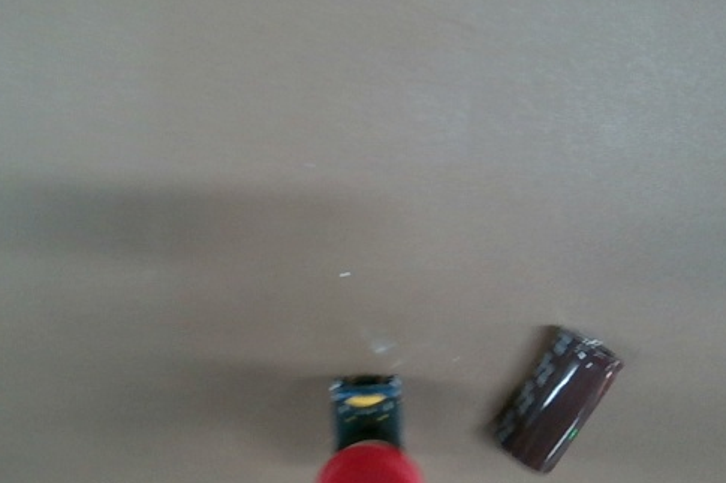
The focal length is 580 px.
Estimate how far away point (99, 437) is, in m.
0.281
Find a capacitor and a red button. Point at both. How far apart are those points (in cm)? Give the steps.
Capacitor: at (556, 400), depth: about 25.1 cm
Red button: at (370, 482), depth: about 20.4 cm
Gap in the image plane: about 8.5 cm
Depth gap = 25.1 - 20.4 = 4.7 cm
Distance = sqrt(gap in the image plane^2 + depth gap^2) = sqrt(8.5^2 + 4.7^2) = 9.7 cm
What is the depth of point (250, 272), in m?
0.262
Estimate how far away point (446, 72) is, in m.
0.241
